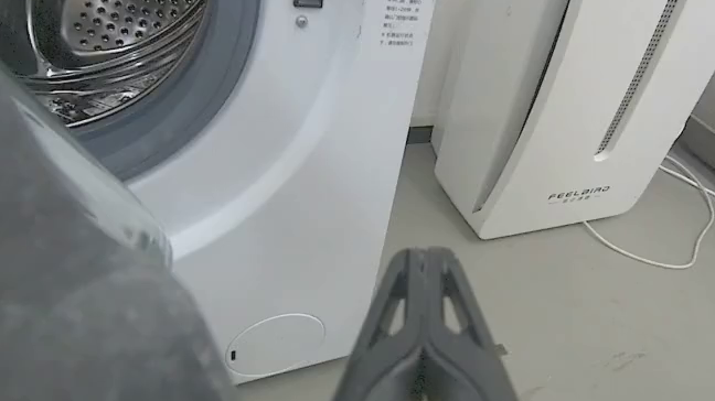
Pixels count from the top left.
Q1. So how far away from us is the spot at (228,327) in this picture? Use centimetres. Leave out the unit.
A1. 58.4

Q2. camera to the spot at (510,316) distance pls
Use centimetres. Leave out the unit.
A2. 83.4

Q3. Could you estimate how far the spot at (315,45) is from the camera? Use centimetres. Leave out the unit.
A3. 43.6

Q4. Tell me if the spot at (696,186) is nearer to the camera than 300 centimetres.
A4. Yes

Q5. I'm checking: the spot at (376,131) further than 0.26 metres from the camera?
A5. Yes

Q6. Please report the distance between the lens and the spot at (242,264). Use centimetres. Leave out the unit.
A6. 53.5

